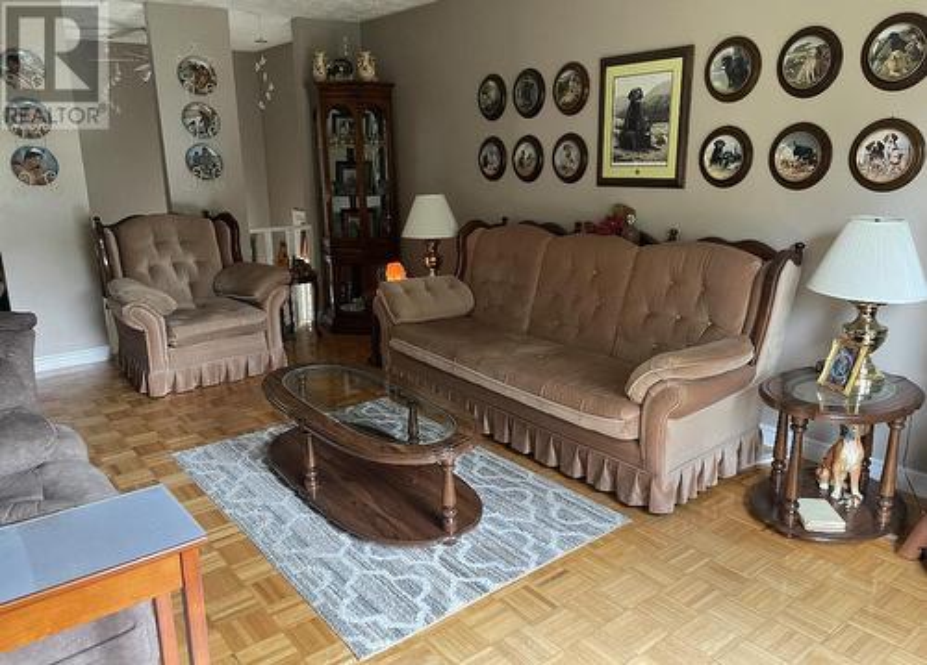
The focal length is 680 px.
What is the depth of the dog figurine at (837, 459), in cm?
264.3
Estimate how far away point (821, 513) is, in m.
2.523
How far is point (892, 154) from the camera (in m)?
2.718
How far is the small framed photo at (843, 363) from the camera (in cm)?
259.1
